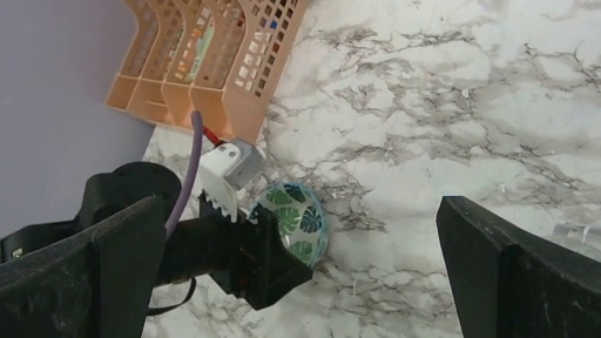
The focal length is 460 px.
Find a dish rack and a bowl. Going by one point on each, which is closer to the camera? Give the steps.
Dish rack: at (198, 18), depth ≈ 77.9 cm
Bowl: at (292, 202), depth ≈ 59.7 cm
Compare the depths: 59.7 < 77.9
Closer: bowl
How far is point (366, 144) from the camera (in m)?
0.595
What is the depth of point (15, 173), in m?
0.766
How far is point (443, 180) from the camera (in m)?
0.520
